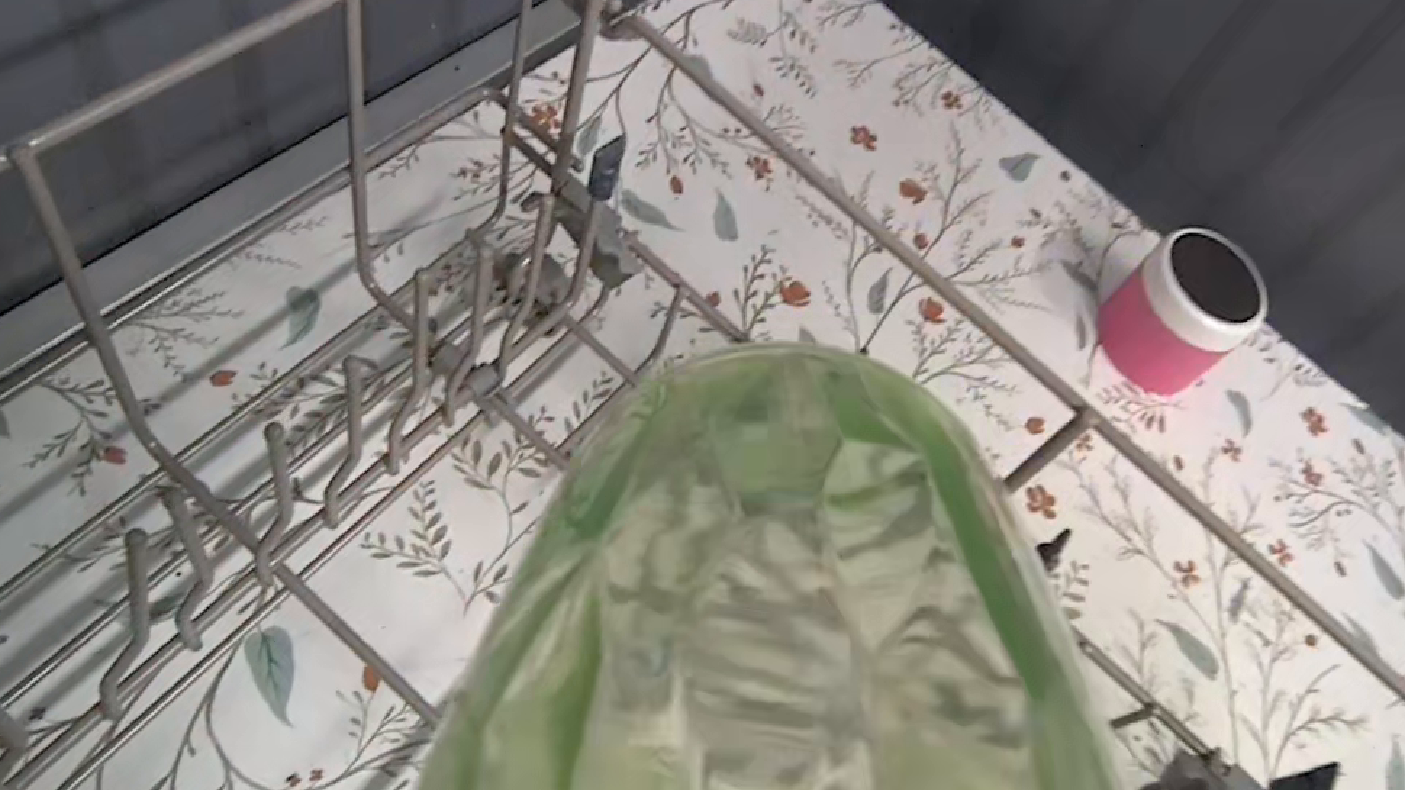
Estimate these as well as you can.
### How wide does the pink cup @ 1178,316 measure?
0.058 metres

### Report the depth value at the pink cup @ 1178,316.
0.477 metres

